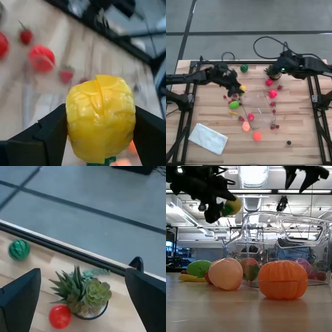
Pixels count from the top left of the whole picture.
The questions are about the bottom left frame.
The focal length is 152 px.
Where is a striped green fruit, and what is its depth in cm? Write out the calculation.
Pixel: (18, 249)
Edges: (8, 250), (29, 250)
Span in pixels = 29 - 8 = 21 px
True span ≈ 5.8 cm
Depth = focal length × true span / span in pixels = 152 × 5.8 / 21 = 42.0 cm
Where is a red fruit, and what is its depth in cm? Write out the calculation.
Pixel: (60, 315)
Edges: (48, 316), (71, 316)
Span in pixels = 71 - 48 = 23 px
True span ≈ 5.2 cm
Depth = focal length × true span / span in pixels = 152 × 5.2 / 23 = 34.4 cm
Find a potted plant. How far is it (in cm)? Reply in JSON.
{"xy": [83, 293], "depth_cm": 33.1}
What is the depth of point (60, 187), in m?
2.070
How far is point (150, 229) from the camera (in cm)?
170.4
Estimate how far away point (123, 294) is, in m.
0.422
